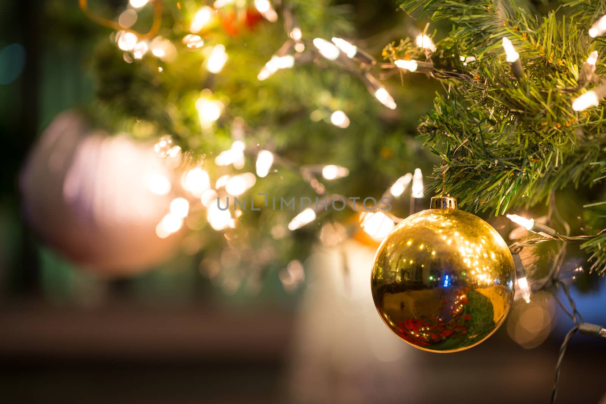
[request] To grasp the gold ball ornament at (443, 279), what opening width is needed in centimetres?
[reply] 6.9 centimeters
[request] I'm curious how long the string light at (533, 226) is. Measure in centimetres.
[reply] 2.6 centimeters
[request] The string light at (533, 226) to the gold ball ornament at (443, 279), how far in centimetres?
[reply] 5.7 centimeters
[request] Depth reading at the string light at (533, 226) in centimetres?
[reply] 30.2 centimeters
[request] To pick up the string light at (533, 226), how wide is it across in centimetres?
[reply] 0.5 centimeters
